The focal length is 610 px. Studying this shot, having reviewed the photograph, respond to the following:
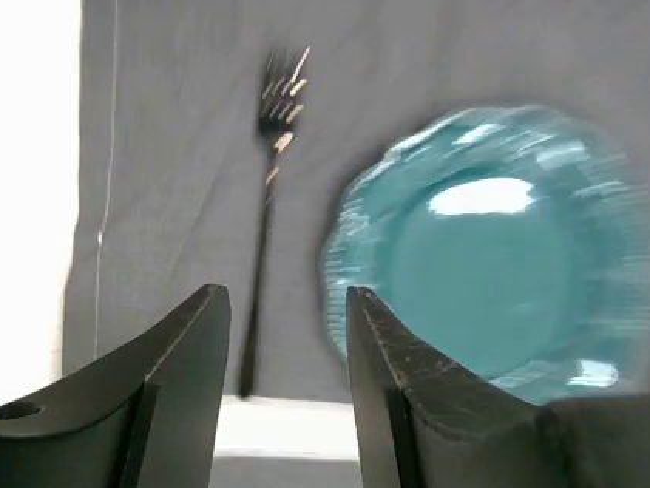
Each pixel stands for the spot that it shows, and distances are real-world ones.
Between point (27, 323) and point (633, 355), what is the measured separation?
38.0cm

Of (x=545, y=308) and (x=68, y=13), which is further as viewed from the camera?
(x=545, y=308)

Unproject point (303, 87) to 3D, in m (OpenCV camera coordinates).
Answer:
(-0.013, -0.091, 0.349)

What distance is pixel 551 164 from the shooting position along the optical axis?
0.369m

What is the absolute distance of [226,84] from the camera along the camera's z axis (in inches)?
13.53

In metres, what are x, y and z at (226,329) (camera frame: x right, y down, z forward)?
(-0.025, 0.021, 0.151)

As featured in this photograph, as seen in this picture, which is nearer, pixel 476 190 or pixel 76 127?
pixel 76 127

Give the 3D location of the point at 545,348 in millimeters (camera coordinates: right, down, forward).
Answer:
(139, 66, 385)

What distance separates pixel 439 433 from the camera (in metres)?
0.056

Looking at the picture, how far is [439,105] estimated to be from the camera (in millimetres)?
361

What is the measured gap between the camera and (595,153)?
0.372m

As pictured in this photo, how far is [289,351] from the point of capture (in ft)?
1.195

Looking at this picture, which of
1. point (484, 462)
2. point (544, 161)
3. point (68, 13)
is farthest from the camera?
point (544, 161)

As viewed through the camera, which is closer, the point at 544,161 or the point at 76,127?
the point at 76,127

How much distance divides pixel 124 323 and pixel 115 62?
14.9 centimetres

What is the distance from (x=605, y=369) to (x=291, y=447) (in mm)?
202

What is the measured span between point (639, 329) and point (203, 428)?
0.343 meters

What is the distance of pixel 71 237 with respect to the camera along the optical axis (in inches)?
13.65

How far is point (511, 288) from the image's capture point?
378mm

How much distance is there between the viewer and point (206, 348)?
0.119m

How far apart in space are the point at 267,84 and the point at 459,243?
0.489ft

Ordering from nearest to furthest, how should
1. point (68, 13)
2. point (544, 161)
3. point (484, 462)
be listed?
point (484, 462) < point (68, 13) < point (544, 161)

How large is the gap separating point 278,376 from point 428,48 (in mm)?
215
